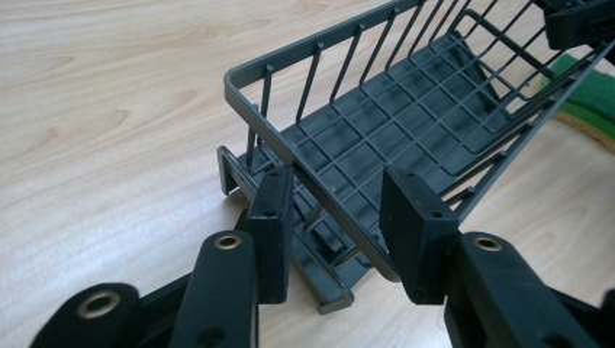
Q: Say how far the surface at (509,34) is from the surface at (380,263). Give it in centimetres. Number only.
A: 40.0
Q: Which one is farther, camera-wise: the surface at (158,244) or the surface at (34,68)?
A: surface at (34,68)
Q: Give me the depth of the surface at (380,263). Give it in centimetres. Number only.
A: 9.8
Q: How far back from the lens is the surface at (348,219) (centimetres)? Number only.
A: 10.0
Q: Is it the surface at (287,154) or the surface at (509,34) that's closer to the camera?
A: surface at (287,154)
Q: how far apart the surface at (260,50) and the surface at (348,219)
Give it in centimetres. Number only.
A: 22.1
